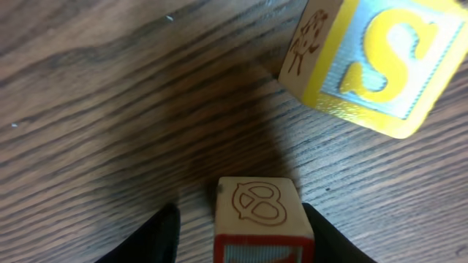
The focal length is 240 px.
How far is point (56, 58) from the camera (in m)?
0.081
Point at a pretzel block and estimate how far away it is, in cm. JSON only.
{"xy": [264, 234], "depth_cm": 6.9}
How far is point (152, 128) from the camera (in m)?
0.090
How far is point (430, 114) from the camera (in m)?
0.087
